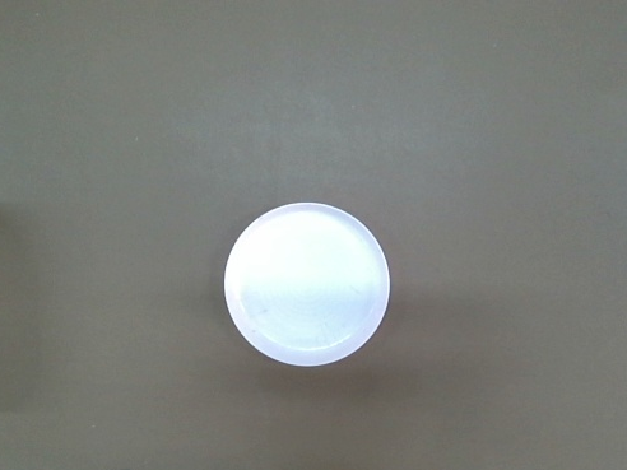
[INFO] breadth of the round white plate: 7.3 inches.
